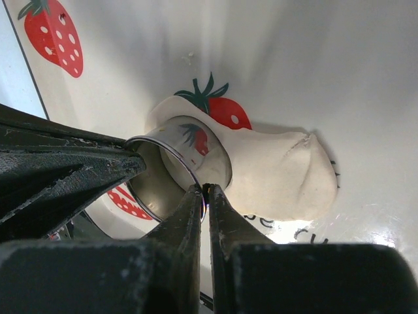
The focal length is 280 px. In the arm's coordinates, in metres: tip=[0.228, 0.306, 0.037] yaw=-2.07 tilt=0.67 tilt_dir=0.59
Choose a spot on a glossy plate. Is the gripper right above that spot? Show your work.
Glossy plate: at (385, 98)
Where the gripper would land: (221, 176)
Offset right in the image ~ 0.065 m
Offset up in the image ~ 0.059 m
Image right, in the arm's axes = (cos(yaw), sin(yaw)) = (cos(-2.07), sin(-2.07)) = (-0.479, -0.878)
Image up, in the arm's axes = (-sin(yaw), cos(yaw)) = (0.878, -0.479)
Move = offset right * image right + offset up * image up = 0.065 * (-0.479, -0.878) + 0.059 * (0.878, -0.479) = (0.021, -0.085) m
Target = tip + move = (0.228, 0.306) + (0.021, -0.085) = (0.249, 0.221) m
Distance to move = sqrt(0.021**2 + (-0.085)**2) = 0.088 m
Lined up (within 0.02 m)? 0.088 >= 0.02, so no
